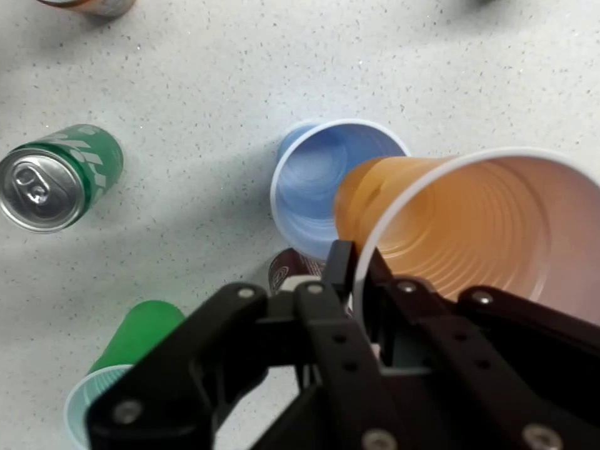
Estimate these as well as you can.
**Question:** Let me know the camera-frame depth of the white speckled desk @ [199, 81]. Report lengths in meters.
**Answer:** Approx. 0.365 meters

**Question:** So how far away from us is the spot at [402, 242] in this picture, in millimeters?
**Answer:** Approx. 267 millimeters

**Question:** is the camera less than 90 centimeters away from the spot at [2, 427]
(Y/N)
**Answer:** Y

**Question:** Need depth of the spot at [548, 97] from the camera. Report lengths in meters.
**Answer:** Approx. 0.414 meters

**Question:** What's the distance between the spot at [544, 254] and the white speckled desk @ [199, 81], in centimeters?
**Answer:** Approx. 27.8 centimeters

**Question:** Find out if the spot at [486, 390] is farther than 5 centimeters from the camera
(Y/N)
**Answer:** Y

